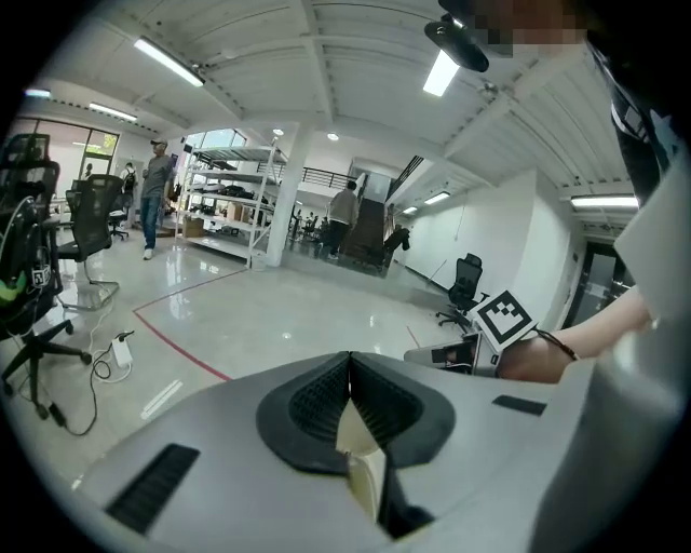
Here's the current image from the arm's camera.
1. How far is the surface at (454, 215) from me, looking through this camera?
11.8 ft.
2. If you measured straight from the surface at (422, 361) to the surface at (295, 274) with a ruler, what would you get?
8.5 ft.
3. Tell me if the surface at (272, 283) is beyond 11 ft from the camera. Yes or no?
No.
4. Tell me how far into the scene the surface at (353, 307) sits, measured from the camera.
6.7 ft.
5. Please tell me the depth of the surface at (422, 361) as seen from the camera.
0.7 ft.
